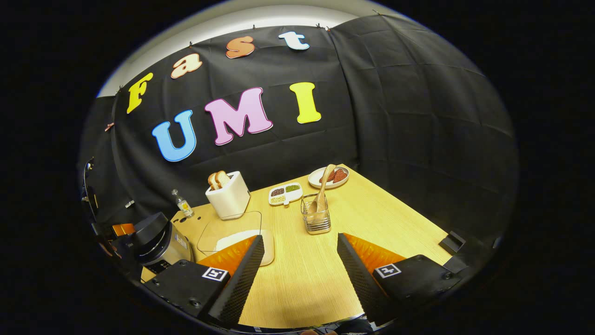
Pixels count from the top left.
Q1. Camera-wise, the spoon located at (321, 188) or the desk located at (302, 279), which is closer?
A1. The desk.

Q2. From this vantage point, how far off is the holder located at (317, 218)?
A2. About 40.1 centimeters.

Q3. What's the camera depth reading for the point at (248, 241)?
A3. About 12.4 centimeters.

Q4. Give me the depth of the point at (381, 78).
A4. About 68.3 centimeters.

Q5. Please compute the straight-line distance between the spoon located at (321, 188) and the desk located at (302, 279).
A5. About 30.2 centimeters.

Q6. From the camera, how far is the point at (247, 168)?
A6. About 86.4 centimeters.

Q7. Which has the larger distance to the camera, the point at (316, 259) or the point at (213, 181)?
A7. The point at (213, 181).

